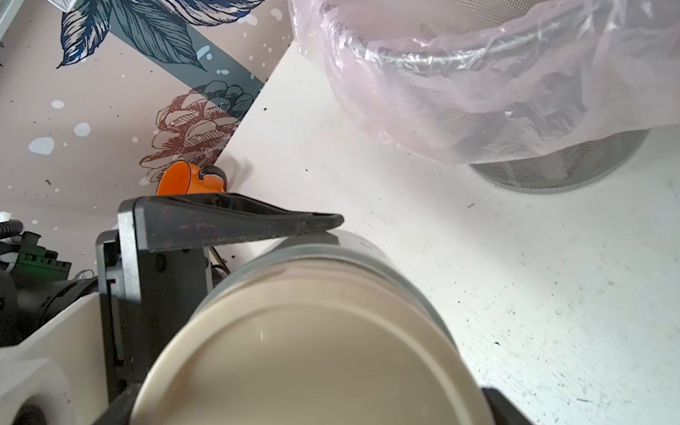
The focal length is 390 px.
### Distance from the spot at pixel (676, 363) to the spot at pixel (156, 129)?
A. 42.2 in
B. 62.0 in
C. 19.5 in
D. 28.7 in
D. 28.7 in

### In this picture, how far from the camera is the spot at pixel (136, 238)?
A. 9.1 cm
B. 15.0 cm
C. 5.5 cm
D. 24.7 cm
B. 15.0 cm

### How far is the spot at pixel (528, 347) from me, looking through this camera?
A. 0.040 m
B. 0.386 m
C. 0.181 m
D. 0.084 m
B. 0.386 m

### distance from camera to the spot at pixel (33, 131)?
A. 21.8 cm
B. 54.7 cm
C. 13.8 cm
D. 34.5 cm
B. 54.7 cm

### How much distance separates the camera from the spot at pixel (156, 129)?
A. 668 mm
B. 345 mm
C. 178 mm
A. 668 mm

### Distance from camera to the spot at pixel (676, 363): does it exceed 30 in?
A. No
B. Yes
A. No

